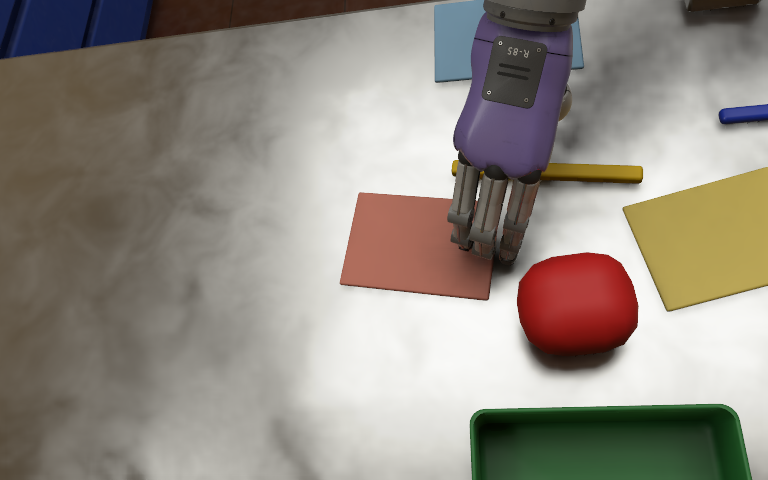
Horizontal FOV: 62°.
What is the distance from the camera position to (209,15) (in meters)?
1.873

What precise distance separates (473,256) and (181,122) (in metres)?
0.316

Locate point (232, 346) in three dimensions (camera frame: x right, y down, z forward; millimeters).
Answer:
(-122, 86, 518)

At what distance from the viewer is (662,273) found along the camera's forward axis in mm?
472

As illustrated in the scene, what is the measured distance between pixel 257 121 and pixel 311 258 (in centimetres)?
15.5

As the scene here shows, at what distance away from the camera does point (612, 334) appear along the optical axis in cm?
41.9

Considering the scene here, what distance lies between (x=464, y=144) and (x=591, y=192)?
0.144 meters

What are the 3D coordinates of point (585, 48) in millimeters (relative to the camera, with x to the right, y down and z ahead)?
(177, -169, 567)

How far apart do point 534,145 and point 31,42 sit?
4.339ft

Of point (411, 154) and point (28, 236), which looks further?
point (28, 236)

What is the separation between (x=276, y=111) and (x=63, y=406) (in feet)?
1.026

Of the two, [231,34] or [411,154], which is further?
[231,34]

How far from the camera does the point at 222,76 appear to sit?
635 mm

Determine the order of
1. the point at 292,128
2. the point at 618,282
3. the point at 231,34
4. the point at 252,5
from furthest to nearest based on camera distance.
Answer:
1. the point at 252,5
2. the point at 231,34
3. the point at 292,128
4. the point at 618,282

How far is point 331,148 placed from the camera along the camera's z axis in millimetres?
577

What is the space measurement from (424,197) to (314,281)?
114 millimetres

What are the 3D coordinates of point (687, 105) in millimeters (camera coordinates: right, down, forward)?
(248, -110, 527)

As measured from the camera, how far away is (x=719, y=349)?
448mm

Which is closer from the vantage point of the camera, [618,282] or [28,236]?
[618,282]

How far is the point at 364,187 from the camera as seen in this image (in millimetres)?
554

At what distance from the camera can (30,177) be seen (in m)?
0.631

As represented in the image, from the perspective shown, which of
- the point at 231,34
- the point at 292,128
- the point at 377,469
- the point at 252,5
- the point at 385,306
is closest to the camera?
the point at 377,469

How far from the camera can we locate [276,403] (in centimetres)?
49.3
